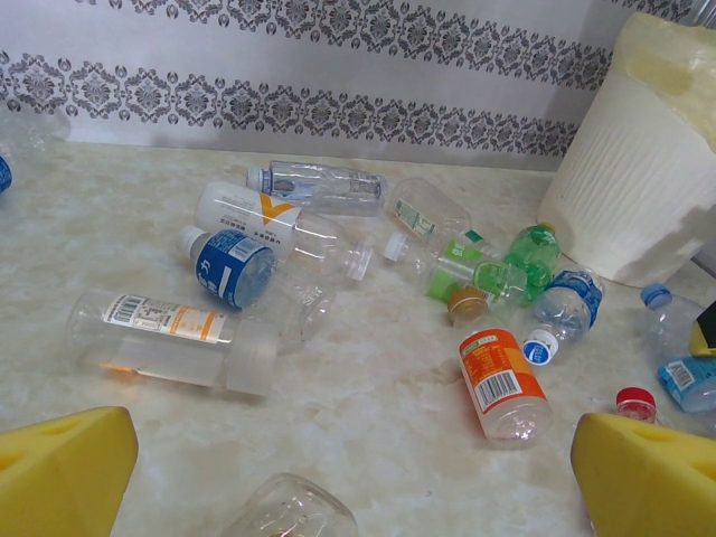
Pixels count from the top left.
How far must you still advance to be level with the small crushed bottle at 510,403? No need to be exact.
20 centimeters
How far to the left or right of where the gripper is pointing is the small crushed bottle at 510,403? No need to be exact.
13 centimeters right
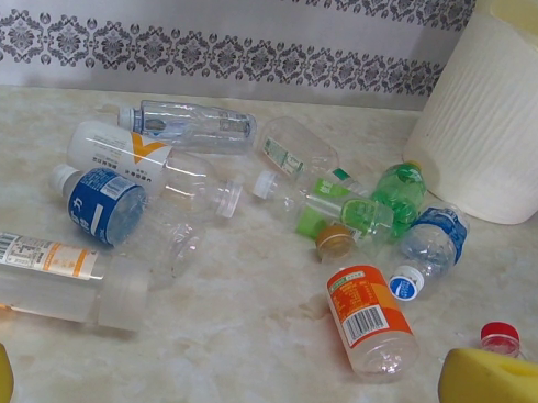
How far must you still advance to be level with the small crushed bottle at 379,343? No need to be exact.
20 centimeters
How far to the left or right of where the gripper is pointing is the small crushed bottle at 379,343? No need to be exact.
13 centimeters right
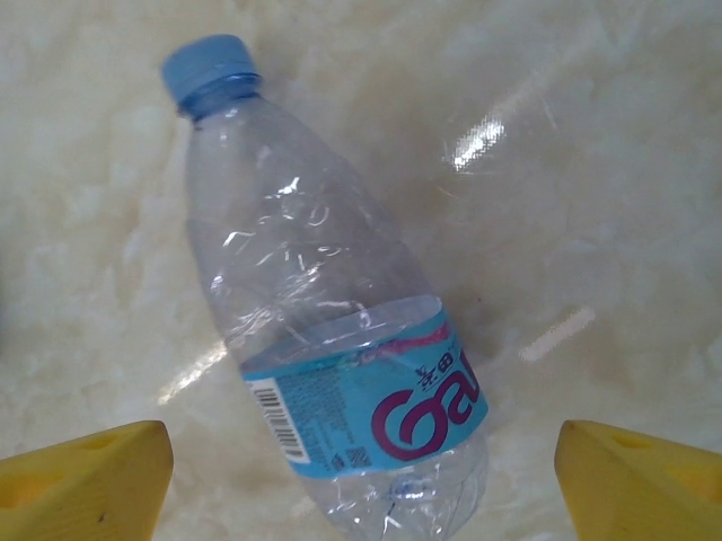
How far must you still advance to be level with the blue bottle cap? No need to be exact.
9 centimeters
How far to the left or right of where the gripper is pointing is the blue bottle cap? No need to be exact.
5 centimeters left
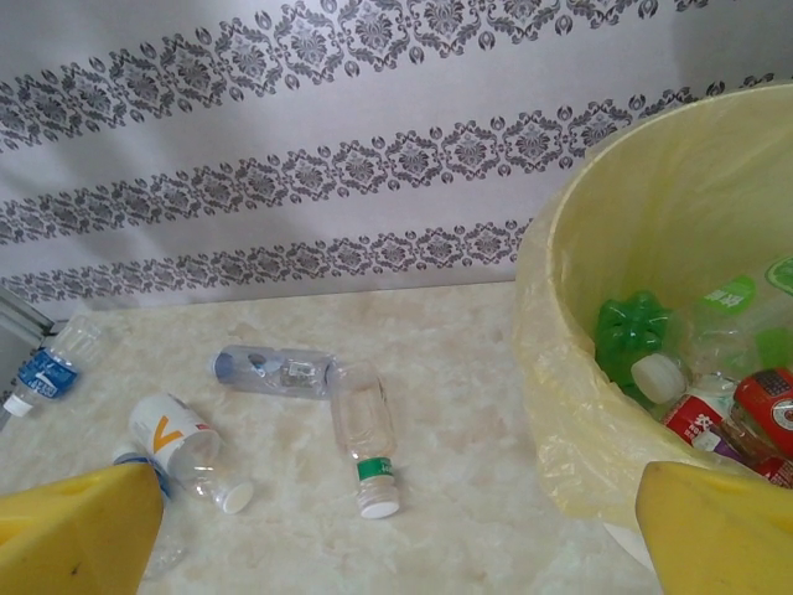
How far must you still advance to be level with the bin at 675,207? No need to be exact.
28 centimeters
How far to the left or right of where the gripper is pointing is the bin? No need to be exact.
20 centimeters right
